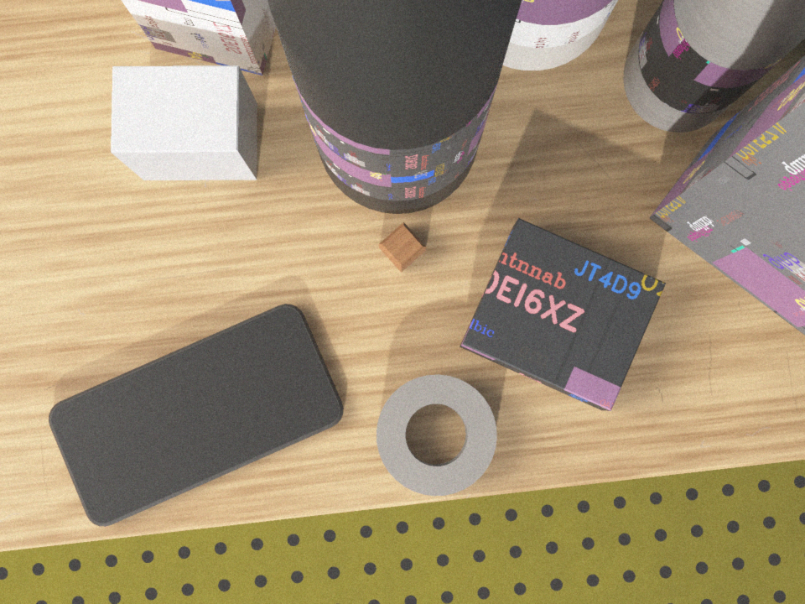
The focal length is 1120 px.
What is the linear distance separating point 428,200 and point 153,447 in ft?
0.63

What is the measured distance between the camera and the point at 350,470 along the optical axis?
593mm

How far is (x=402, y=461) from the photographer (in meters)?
0.57

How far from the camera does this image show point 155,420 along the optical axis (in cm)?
58.7

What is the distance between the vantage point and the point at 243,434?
1.924 feet

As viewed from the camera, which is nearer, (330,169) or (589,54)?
(330,169)

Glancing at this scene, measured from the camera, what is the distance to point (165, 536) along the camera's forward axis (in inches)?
56.01

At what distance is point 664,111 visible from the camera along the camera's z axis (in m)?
0.58

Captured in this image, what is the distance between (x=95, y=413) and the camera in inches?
23.13

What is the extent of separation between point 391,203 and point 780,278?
195 mm

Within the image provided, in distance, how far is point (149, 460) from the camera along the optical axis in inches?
23.04

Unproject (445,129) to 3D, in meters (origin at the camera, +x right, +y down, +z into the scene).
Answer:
(0.017, -0.067, 0.436)

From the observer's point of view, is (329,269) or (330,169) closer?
(330,169)

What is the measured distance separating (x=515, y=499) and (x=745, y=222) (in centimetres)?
96.2

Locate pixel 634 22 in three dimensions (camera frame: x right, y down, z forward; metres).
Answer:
(0.127, -0.153, 0.614)

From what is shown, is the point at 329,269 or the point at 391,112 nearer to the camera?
the point at 391,112

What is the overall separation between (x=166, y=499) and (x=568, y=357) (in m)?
0.22
